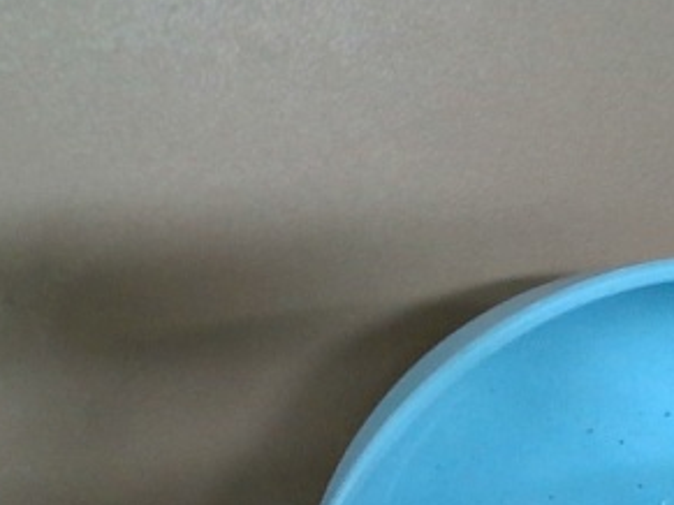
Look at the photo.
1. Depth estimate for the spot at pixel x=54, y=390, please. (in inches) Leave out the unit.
6.9
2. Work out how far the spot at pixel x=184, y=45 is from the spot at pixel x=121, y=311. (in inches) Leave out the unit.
2.0
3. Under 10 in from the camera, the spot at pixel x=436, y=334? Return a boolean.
True
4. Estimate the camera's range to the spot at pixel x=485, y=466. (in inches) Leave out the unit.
7.1
